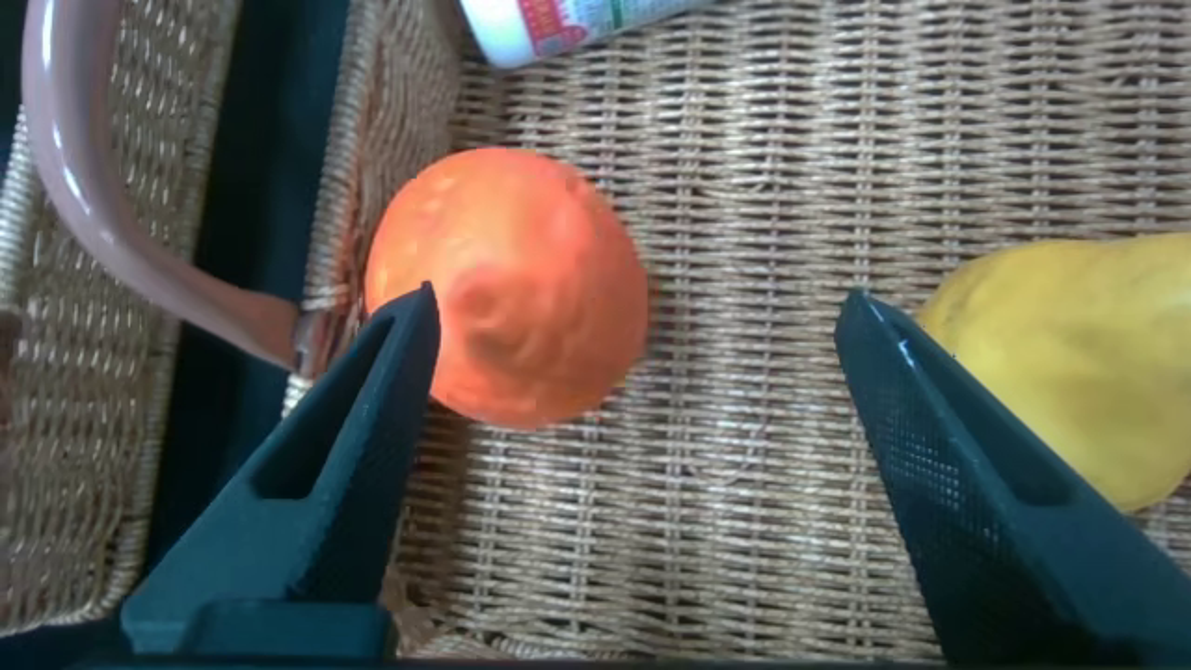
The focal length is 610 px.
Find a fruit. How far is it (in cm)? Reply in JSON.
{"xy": [503, 229], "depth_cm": 14.0}
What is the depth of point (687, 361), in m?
0.201
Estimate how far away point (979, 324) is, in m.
0.143
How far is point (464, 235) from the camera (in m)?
0.141
